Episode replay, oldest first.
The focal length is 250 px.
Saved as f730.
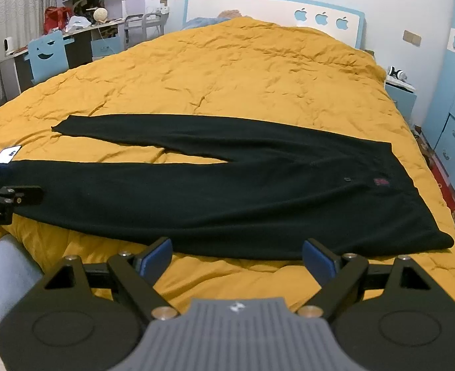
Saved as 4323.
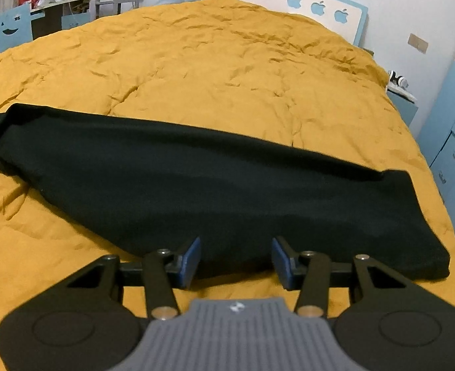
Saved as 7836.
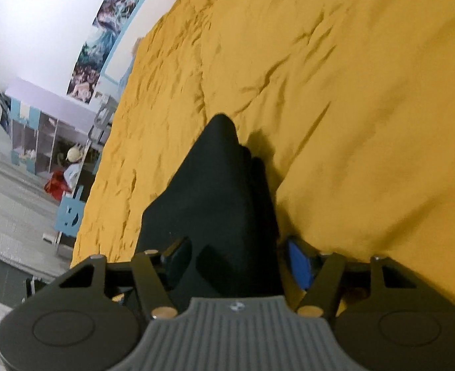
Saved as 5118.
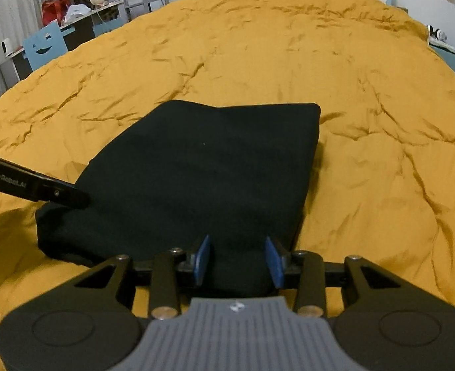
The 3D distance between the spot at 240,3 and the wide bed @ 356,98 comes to 3.7 feet.
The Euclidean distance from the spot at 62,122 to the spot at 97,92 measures 0.4 feet.
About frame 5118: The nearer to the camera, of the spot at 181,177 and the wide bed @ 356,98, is the spot at 181,177.
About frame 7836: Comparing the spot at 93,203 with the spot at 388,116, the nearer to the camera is the spot at 388,116.
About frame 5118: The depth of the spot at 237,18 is 3.0 feet.
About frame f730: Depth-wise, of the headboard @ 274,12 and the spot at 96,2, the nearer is the headboard @ 274,12.
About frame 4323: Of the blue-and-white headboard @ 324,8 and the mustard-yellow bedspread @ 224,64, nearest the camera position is the mustard-yellow bedspread.
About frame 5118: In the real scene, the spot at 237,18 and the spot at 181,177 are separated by 3.4 feet, point to point.
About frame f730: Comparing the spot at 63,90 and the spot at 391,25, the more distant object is the spot at 391,25.
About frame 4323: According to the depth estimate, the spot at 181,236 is 0.6 feet from the camera.
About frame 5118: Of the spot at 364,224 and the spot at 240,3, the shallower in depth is the spot at 364,224.
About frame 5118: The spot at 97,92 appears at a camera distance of 1.6 feet.
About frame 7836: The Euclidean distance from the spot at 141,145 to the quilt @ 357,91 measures 2.4 feet.
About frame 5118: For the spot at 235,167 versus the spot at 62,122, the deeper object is the spot at 62,122.
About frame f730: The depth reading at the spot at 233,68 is 3.5 feet.
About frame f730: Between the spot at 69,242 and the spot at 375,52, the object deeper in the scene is the spot at 375,52.
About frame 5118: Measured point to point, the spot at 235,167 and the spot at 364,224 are 0.4 feet apart.
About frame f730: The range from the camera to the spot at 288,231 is 1.0 feet.
